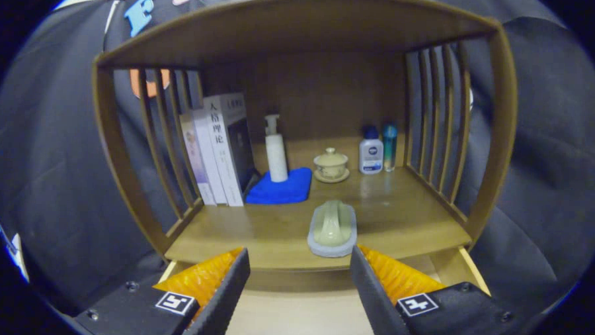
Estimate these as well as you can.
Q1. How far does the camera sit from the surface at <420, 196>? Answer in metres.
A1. 0.391

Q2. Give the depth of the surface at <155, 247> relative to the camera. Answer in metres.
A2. 0.270

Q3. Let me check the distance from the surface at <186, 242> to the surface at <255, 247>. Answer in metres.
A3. 0.134

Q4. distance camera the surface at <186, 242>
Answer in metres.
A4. 0.325

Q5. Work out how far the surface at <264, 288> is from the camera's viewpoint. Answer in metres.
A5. 0.339

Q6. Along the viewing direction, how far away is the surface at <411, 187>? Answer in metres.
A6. 0.432

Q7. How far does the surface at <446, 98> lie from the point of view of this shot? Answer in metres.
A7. 0.302

